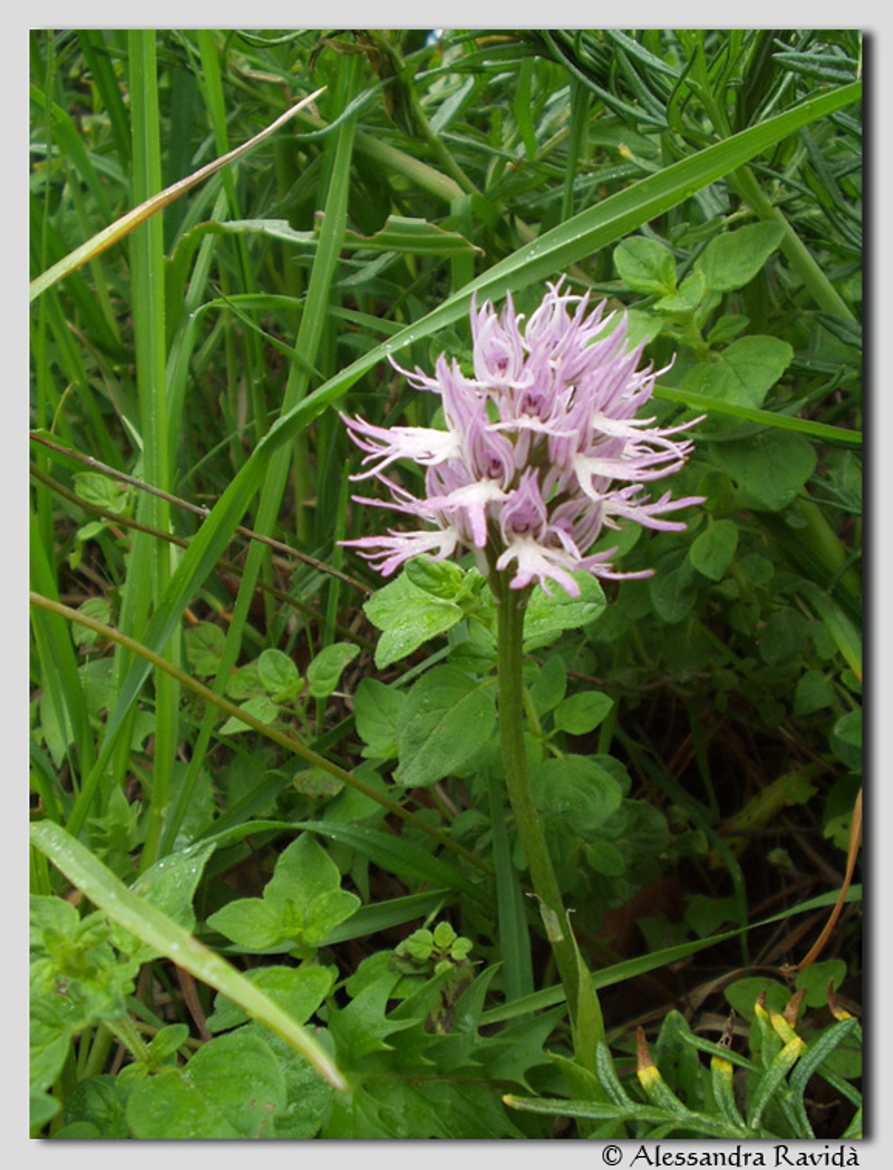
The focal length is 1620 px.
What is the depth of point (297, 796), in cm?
29.2
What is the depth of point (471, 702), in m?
0.249
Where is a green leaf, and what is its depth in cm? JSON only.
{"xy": [173, 942], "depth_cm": 20.7}
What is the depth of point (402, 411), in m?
0.332
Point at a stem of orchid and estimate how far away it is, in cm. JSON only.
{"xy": [521, 785], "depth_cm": 23.1}
